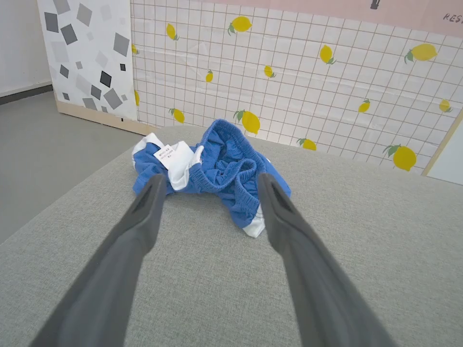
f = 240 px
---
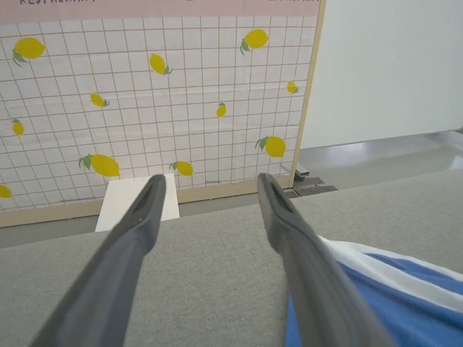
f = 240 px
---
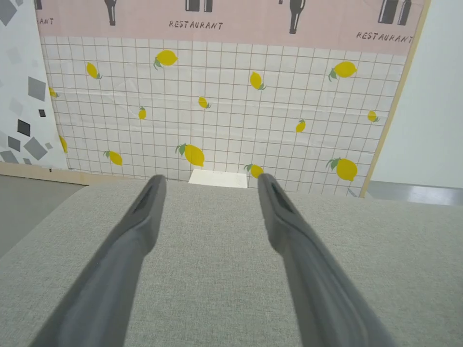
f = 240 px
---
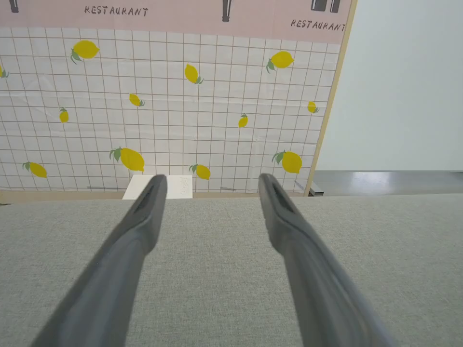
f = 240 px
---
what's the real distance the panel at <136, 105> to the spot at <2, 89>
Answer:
41.3 centimeters.
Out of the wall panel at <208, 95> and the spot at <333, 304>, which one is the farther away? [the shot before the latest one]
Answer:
The wall panel at <208, 95>.
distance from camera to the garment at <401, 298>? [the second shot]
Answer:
22.3 centimeters.
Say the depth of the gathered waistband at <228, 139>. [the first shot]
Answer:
33.5 centimeters.
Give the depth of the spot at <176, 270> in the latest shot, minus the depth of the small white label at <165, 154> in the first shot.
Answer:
-5.3 centimeters.
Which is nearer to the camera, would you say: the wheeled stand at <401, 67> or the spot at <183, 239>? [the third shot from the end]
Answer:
The spot at <183, 239>.
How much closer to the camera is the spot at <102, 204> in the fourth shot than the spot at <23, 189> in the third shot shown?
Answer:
63.8 centimeters.
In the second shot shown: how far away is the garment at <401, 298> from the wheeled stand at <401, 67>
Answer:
119.5 centimeters.
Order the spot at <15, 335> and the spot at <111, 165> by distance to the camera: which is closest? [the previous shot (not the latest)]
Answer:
The spot at <15, 335>.
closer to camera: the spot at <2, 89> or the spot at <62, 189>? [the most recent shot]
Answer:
The spot at <2, 89>.
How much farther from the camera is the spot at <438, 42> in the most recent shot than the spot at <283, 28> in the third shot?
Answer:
25.8 centimeters.
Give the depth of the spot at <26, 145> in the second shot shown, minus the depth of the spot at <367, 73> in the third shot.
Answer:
-18.6 centimeters.
